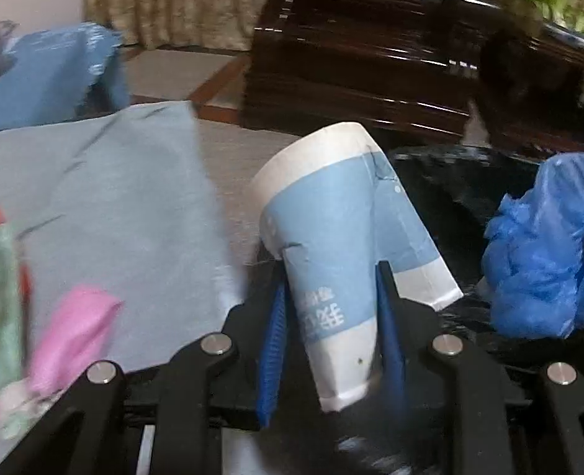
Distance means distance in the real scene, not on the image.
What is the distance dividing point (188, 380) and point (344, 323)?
0.04 m

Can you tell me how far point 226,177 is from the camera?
117.5 cm

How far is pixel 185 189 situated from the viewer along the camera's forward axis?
318 mm

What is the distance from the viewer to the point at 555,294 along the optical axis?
0.14 metres

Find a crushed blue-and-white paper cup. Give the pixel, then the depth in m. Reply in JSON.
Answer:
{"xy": [348, 246], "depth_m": 0.103}

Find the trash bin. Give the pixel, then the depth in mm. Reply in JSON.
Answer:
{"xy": [459, 171], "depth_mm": 349}

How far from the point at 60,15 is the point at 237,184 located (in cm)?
186.2

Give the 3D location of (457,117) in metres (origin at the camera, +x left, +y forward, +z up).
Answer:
(-0.538, 1.121, 0.383)

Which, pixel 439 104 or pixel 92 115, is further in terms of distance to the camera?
pixel 439 104

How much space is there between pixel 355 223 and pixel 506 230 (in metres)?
0.09

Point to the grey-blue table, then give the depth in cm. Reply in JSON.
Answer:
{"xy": [131, 196], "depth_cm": 32.3}

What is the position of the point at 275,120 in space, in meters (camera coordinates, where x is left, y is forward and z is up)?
(0.066, 1.358, 0.427)

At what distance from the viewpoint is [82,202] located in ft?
1.04

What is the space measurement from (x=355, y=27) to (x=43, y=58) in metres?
1.16

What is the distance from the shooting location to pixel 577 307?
0.13 m

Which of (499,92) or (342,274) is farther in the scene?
(499,92)

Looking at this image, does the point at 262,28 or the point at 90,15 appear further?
the point at 90,15

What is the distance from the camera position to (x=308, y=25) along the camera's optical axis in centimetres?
124.3

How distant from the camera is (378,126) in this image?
1.23 meters

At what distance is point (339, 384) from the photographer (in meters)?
0.09
